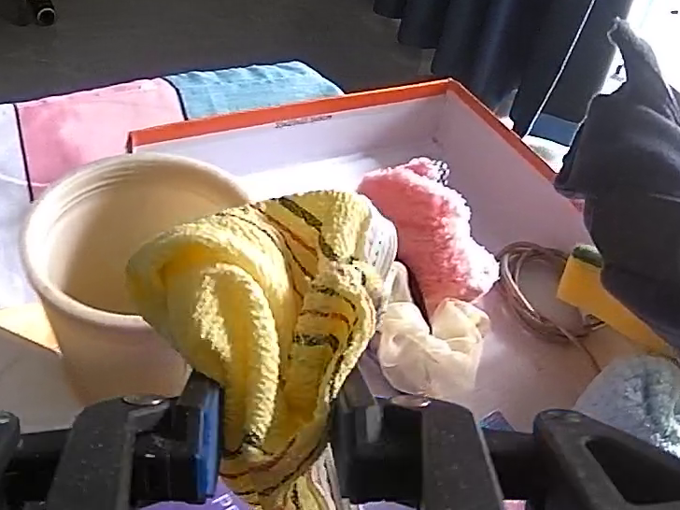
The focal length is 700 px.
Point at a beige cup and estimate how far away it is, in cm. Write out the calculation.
Location: (83, 232)
Edges: (75, 389), (156, 154)
Span in pixels = sqrt((156 - 75)^2 + (389 - 154)^2) = 249 px
Physical span: about 9.6 cm
Distance from the camera = focal length * physical span / span in pixels = 700 * 9.6 / 249 = 27.0 cm
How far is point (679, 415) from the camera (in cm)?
24.7
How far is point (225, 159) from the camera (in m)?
0.40
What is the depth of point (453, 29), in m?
1.17
